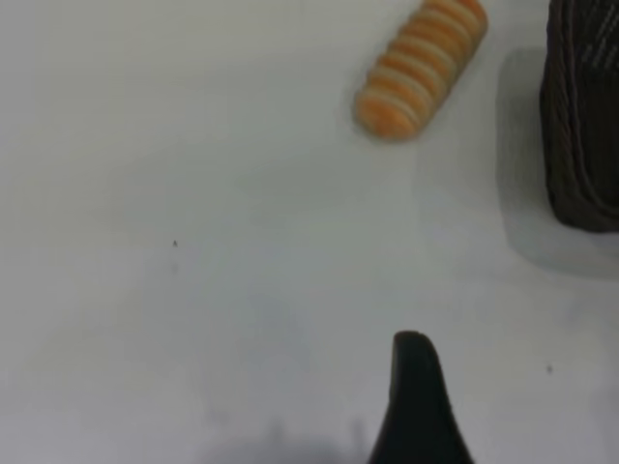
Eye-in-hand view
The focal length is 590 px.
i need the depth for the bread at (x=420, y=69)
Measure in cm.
47.2

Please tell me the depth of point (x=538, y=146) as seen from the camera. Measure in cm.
49.7

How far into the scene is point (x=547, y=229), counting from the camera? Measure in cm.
47.4

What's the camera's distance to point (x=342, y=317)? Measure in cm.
44.9

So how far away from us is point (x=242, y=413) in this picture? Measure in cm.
42.6

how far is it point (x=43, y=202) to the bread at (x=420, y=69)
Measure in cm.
31.9

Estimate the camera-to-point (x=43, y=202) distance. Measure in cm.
47.8

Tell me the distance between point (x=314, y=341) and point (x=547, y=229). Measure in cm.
20.6

